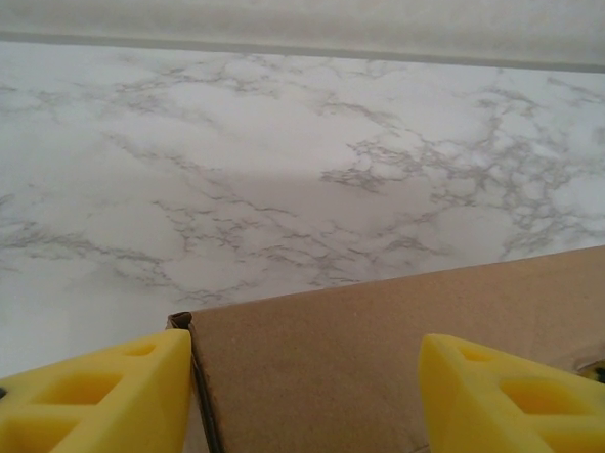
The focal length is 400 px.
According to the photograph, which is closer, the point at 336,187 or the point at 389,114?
the point at 336,187

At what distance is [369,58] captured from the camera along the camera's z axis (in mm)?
490

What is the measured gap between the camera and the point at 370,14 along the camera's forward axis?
0.471 meters

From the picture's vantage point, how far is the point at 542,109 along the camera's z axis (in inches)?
20.77

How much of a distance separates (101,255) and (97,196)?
5.2 cm

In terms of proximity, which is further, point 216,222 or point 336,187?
point 336,187

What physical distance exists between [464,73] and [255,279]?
40.2cm

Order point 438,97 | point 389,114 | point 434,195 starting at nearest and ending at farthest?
1. point 434,195
2. point 389,114
3. point 438,97

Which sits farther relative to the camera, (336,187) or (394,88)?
(394,88)

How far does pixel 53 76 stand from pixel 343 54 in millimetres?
310

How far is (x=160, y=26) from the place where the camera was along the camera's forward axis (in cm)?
42.8

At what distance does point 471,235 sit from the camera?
401 mm

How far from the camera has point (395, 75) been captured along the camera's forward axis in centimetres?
48.7

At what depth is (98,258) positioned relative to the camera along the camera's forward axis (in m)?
0.305

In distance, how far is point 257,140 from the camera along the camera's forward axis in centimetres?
39.1

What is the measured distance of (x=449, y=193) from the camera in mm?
420

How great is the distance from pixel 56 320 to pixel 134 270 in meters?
0.061

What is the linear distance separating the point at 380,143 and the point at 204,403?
0.372 m

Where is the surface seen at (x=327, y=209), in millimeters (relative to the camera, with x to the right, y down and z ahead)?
(23, -16, 374)

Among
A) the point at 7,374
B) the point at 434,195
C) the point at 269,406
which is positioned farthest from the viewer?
the point at 434,195

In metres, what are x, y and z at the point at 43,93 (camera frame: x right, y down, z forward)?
(-0.233, -0.120, 0.359)

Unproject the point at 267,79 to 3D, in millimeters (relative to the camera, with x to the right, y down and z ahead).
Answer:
(-37, -159, 433)

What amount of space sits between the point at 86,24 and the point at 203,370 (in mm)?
437
